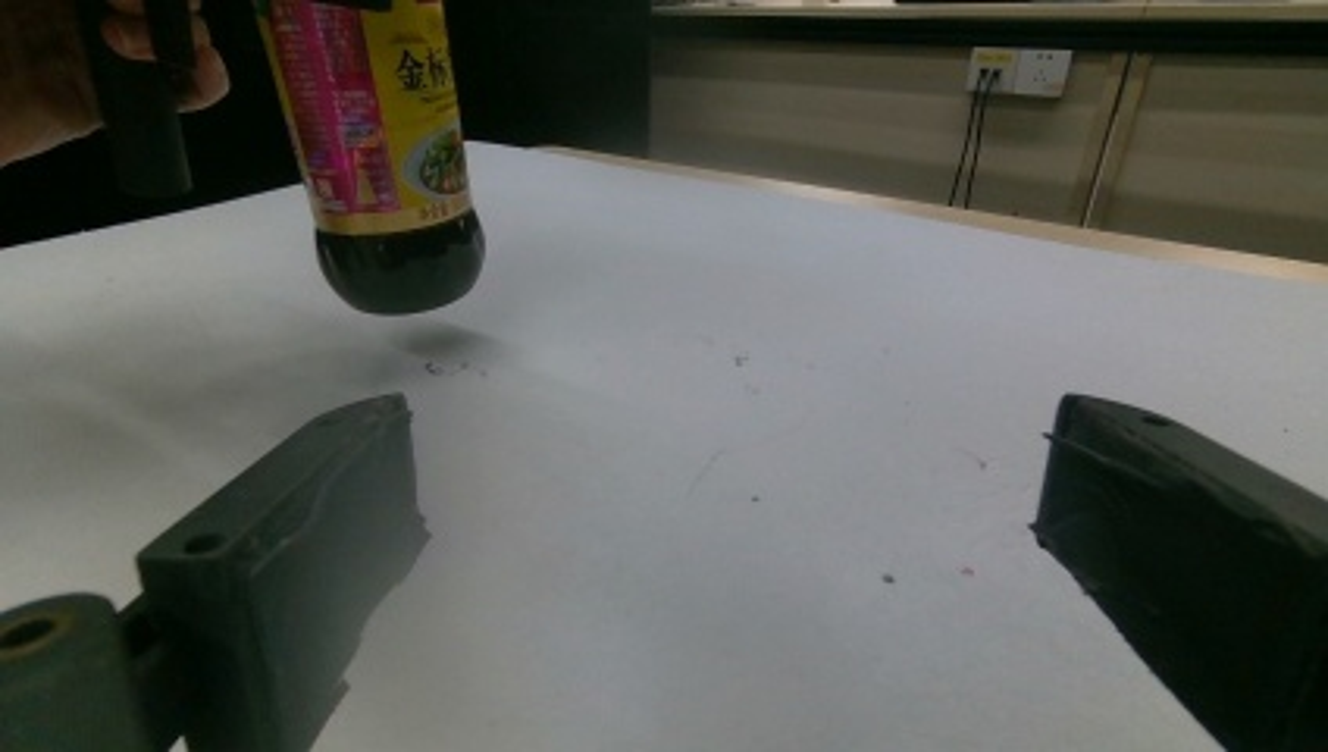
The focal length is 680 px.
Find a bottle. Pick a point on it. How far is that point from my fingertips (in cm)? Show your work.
Where the fingertips would meet: at (716, 415), depth ≈ 11.2 cm
Bottle: at (358, 51), depth ≈ 22.8 cm
Ahead = object depth − fingertip depth = 22.8 − 11.2 = 11.6 cm
Right of the fingertips ≈ -11.1 cm
Down from the fingertips ≈ -11.5 cm
Distance = √(ahead² + right² + down²) = √(11.6² + (-11.1)² + (-11.5)²) = 19.7 cm
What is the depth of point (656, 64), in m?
1.694
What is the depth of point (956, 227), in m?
0.434
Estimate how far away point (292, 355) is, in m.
0.309
